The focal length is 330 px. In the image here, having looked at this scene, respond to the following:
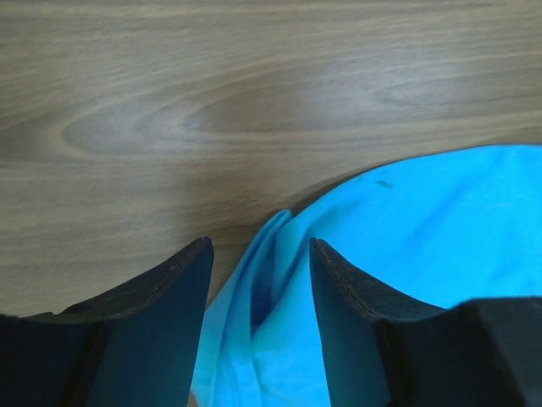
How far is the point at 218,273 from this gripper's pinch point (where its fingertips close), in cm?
4.6

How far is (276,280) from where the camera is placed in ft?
0.569

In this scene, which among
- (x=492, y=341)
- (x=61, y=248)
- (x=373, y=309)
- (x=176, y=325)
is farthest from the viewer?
(x=61, y=248)

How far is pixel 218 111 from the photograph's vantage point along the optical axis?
161 mm

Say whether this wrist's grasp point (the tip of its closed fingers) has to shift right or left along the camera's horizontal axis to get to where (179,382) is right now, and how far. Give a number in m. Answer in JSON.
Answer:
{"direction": "left", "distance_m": 0.022}

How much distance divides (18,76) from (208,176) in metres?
0.094

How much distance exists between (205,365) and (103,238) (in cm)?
8.6

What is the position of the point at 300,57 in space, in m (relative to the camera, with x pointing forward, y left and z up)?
(0.159, -0.013, 0.073)

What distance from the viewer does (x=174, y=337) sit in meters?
0.093

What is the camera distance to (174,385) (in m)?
0.093

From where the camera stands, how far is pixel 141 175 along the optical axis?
0.164 metres

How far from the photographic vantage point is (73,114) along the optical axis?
153mm

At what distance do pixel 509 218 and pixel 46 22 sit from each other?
0.257 metres

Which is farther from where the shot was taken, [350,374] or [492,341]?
[350,374]

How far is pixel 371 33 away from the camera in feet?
0.525

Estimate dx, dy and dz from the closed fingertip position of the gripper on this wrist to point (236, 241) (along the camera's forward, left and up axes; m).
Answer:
(0.030, 0.014, -0.002)

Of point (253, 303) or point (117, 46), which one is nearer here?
point (117, 46)

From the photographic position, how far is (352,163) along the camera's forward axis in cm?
17.6

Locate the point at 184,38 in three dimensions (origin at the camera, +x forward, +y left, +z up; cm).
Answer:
(15.1, 4.1, 7.8)

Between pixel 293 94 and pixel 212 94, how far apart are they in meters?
0.040

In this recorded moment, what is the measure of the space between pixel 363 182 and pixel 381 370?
0.423ft

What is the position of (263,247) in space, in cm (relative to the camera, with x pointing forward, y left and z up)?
(17.5, 0.5, -2.0)

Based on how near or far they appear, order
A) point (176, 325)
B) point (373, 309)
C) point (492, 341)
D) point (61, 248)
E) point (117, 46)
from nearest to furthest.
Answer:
point (492, 341)
point (373, 309)
point (176, 325)
point (117, 46)
point (61, 248)

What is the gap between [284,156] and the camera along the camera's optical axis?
0.559 feet

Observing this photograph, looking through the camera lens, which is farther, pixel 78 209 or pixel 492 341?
pixel 78 209

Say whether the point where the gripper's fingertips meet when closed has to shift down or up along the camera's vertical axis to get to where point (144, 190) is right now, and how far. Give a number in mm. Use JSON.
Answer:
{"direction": "up", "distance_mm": 25}

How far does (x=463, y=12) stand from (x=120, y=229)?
20.4cm
